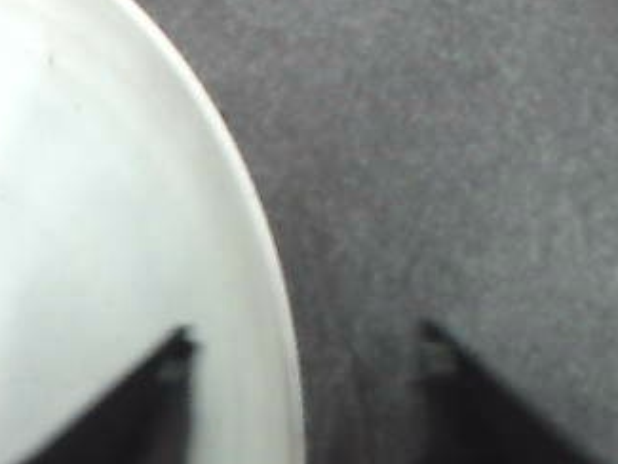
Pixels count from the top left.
> How far is the point at column 364, row 33 from where the picture was taken?
1) 43.1cm
2) 26.0cm
3) 9.4cm
4) 15.7cm
4
> Give me the range from the camera to the point at column 326, row 143.
1) 33.6cm
2) 3.3cm
3) 15.5cm
4) 7.2cm
3
> please estimate depth for the point at column 12, row 225
1) 15.8cm
2) 32.5cm
3) 7.7cm
1
